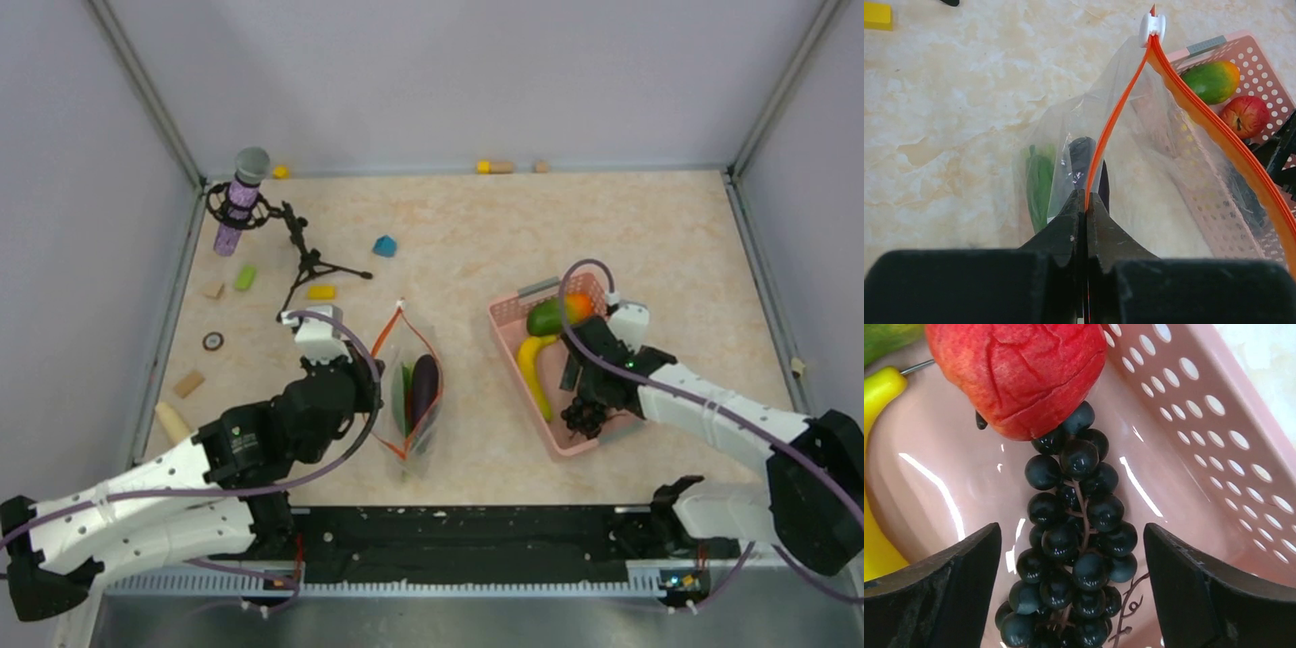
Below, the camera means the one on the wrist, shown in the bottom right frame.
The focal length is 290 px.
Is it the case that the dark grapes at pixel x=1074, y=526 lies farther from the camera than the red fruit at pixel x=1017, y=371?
yep
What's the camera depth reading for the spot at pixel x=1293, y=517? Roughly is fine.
10cm
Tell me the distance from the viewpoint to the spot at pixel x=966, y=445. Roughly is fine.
17cm
